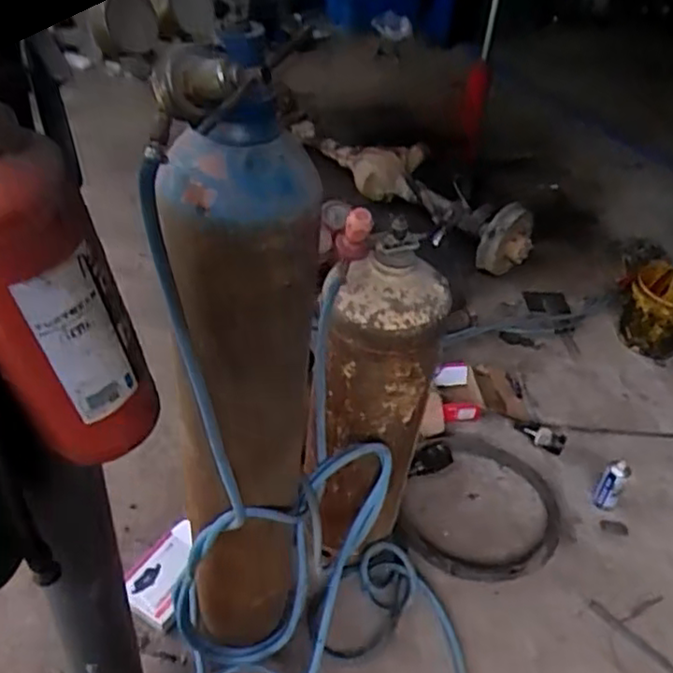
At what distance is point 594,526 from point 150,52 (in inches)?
67.90

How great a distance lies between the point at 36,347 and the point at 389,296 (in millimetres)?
785

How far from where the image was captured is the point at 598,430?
2095 millimetres

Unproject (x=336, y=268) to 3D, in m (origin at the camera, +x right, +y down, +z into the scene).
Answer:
(-0.001, -0.126, 1.260)

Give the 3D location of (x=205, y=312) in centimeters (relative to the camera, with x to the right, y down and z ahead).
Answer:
(-17.4, -3.2, 89.9)

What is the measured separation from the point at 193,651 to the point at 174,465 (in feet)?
1.903

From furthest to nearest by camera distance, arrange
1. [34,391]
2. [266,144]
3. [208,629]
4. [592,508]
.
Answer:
[592,508], [208,629], [266,144], [34,391]

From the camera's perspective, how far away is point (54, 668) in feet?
4.841

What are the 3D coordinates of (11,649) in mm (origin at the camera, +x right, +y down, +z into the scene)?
(-715, 689, 1491)

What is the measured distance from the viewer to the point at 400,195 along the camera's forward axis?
8.826 ft

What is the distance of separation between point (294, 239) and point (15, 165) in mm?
443

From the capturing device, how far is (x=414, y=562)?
1712 millimetres

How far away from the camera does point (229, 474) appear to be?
42.95 inches

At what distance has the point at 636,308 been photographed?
227.5 centimetres

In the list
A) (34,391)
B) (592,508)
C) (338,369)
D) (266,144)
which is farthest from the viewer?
(592,508)

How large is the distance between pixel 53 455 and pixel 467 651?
1318mm

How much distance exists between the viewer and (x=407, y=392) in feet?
4.315

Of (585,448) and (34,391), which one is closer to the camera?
(34,391)

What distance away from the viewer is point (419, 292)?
1219 mm

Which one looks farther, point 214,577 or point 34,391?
point 214,577

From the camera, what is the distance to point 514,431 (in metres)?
2.055

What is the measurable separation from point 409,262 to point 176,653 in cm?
101.8

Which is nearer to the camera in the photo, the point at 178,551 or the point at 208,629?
the point at 208,629
